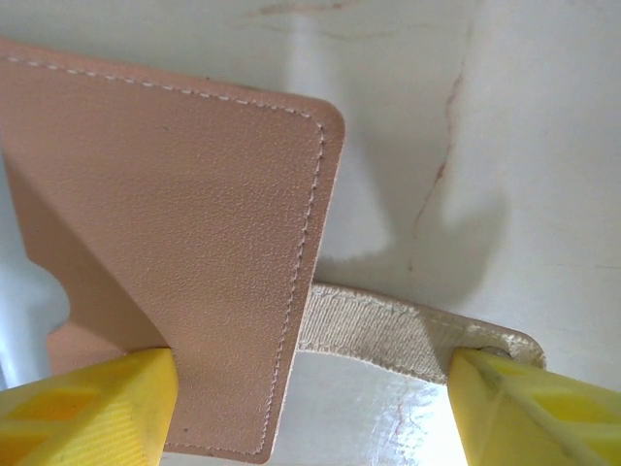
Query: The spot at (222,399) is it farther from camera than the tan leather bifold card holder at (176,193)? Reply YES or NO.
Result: YES.
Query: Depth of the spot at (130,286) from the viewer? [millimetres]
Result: 80 mm.
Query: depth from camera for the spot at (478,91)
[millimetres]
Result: 68 mm.
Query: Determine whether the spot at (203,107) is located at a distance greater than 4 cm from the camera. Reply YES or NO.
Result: YES.
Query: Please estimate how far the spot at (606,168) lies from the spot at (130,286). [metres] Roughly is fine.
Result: 0.10 m.
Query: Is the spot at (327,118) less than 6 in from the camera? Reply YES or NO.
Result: YES.
